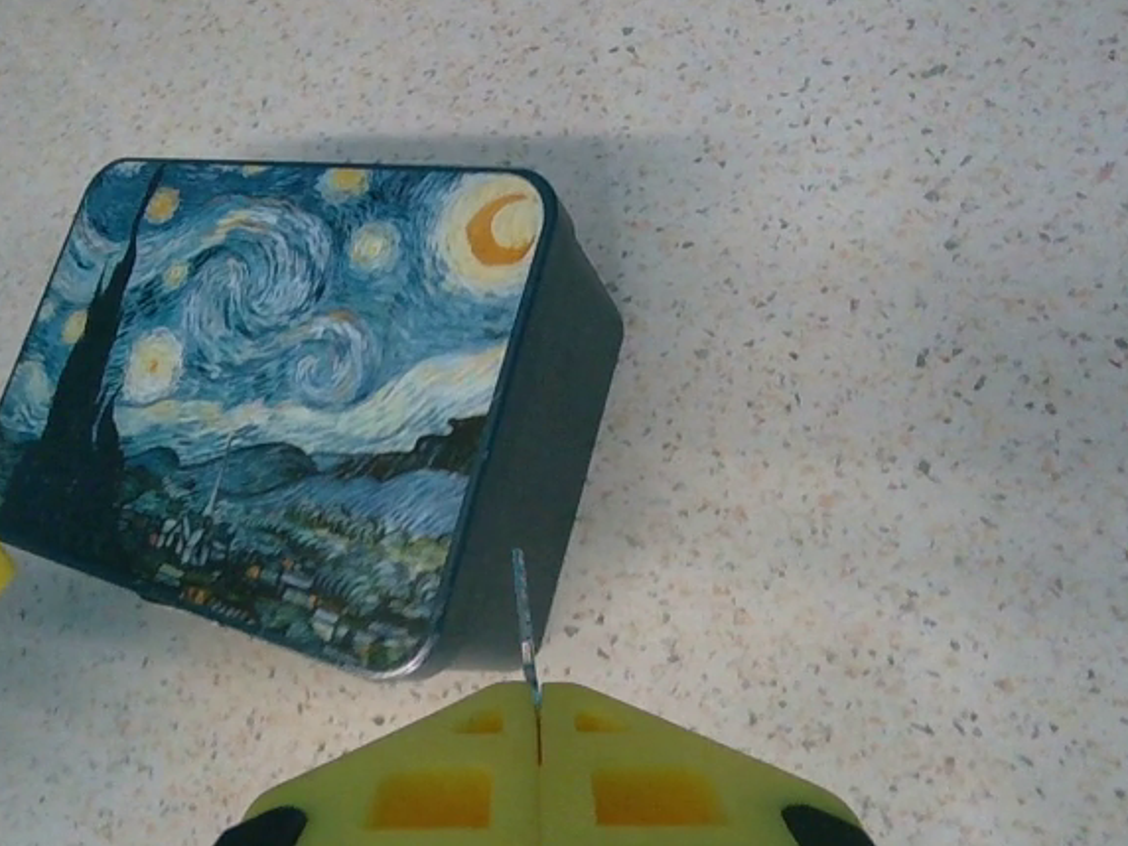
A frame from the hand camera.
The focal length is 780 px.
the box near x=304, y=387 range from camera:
20.0 centimeters
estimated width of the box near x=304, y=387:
12.7 centimeters
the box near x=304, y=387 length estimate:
18.3 centimeters
